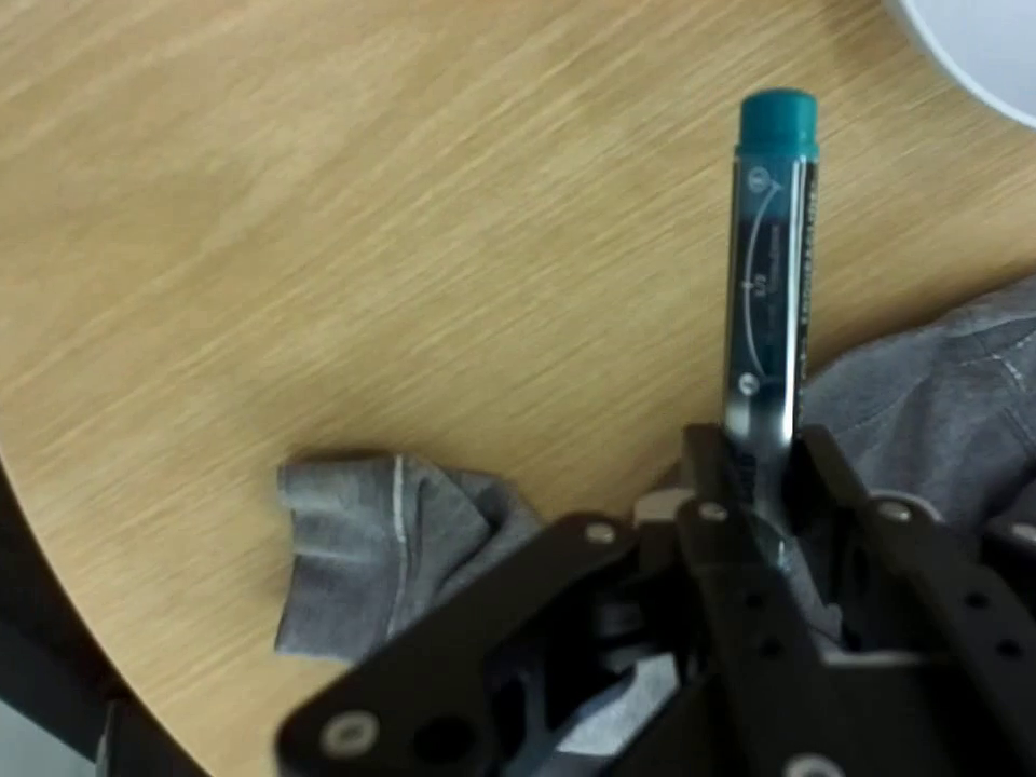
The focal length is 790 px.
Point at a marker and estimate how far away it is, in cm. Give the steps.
Location: (772, 271)
Endpoints: (756, 511), (780, 89)
Size in the image = √((780 − 756)² + (511 − 89)²) = 423 px
Physical size ≈ 7.8 cm
Depth = focal length × physical size / size in the image = 790 × 7.8 / 423 = 14.6 cm
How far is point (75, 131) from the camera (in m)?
0.230
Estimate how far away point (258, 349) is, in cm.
26.9
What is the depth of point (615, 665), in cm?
12.2
